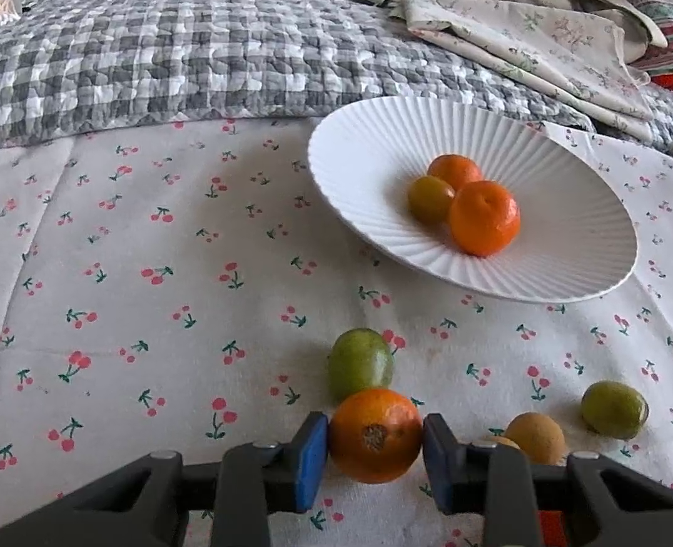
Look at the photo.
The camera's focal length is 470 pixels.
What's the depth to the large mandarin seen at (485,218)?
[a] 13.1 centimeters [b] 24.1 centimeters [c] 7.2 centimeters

b

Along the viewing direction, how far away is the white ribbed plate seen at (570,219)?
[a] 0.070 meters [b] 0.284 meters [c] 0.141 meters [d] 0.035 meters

b

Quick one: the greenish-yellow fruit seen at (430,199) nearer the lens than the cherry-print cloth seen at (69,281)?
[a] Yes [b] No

b

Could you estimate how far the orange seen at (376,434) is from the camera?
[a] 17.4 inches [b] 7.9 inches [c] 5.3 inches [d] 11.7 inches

c

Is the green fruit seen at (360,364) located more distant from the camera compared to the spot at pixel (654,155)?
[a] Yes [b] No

b

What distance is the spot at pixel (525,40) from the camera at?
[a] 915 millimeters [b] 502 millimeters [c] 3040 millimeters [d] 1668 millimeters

b

